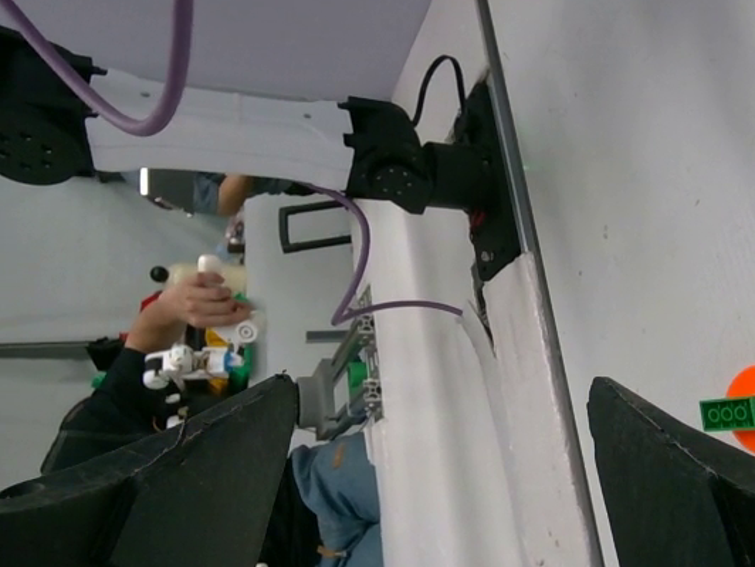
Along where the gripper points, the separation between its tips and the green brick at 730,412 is 2.2in.
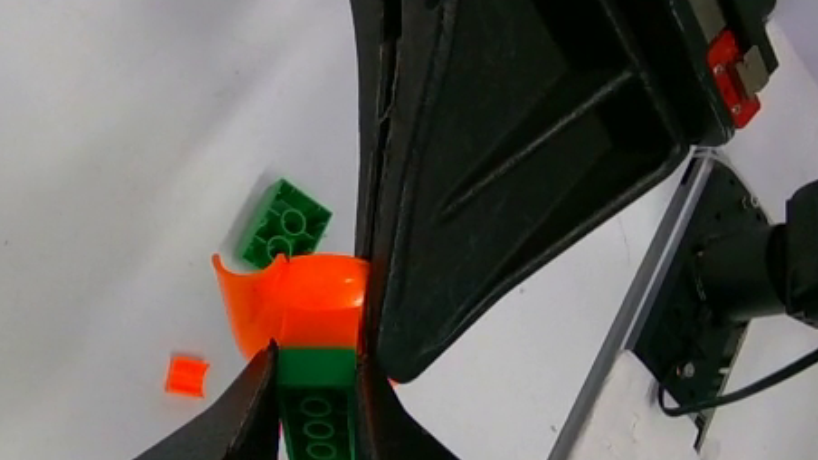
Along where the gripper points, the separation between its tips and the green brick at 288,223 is 6.5in.
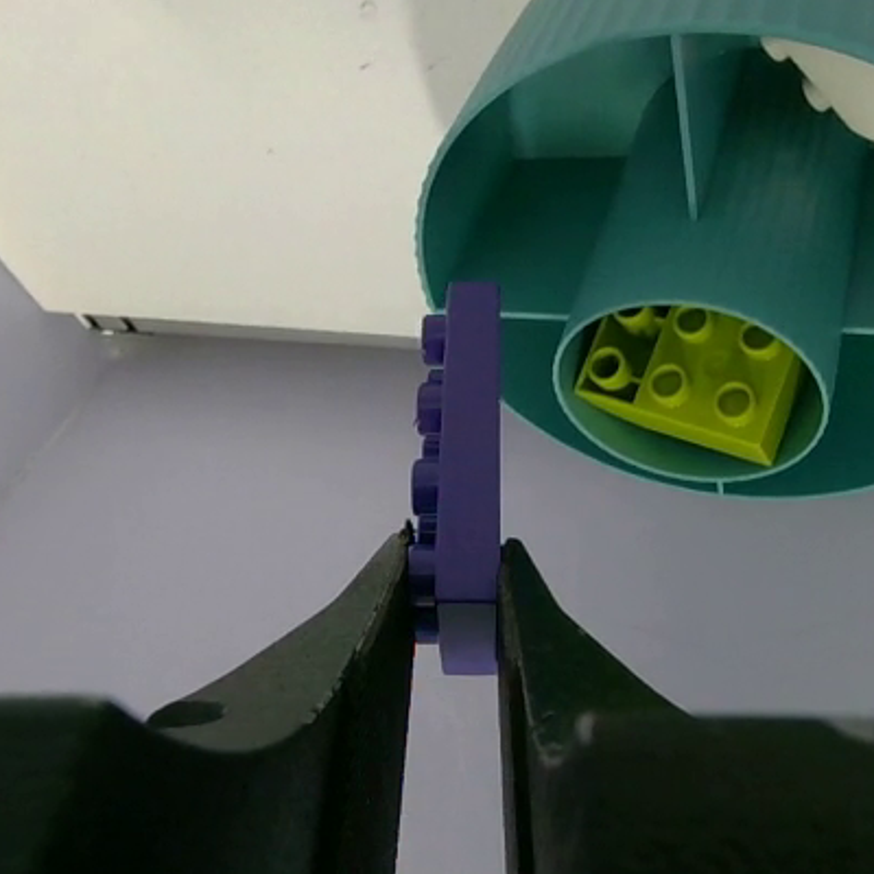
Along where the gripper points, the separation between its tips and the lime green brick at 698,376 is 2.4in.
